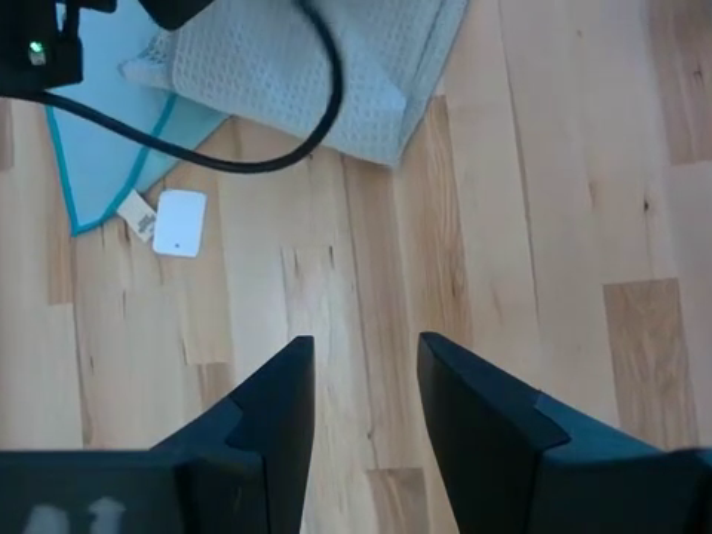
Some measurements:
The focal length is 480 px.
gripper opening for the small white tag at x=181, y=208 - 1.5 inches.
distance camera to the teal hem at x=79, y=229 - 15.1 inches.
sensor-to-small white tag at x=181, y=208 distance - 14.6 inches.
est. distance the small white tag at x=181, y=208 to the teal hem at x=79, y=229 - 3.5 inches.
